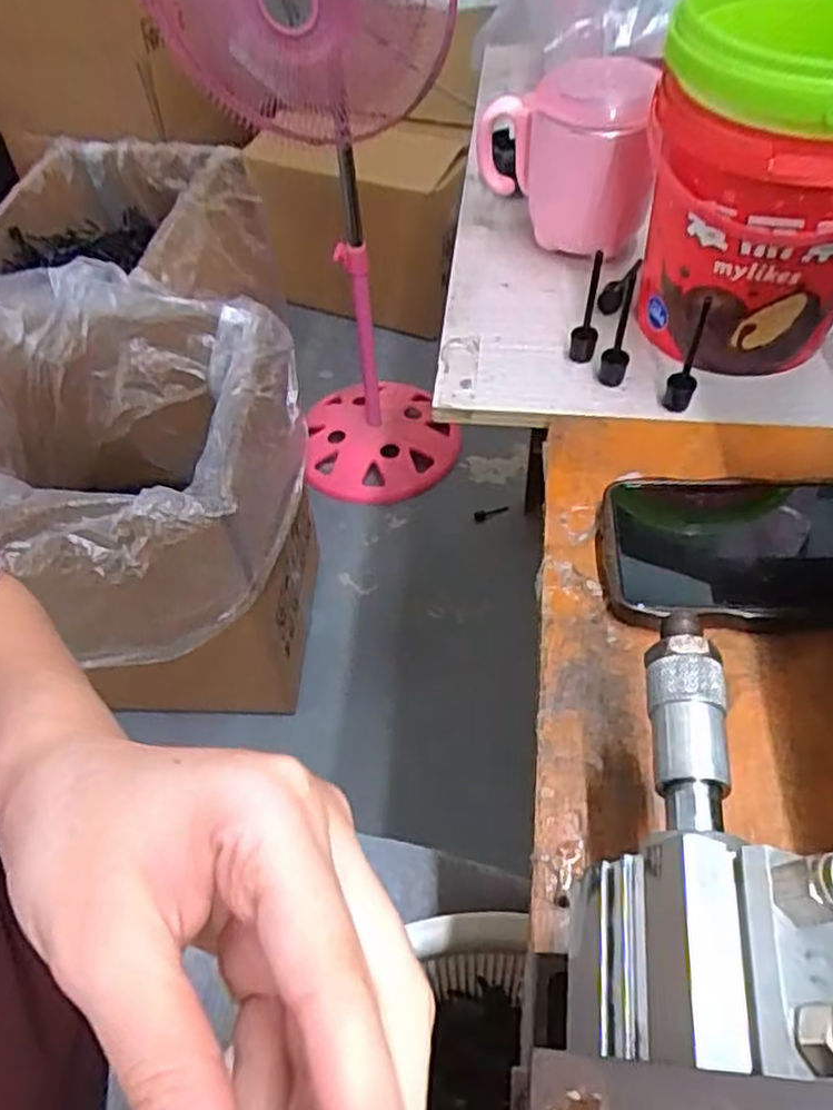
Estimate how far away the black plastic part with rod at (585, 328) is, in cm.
42.0
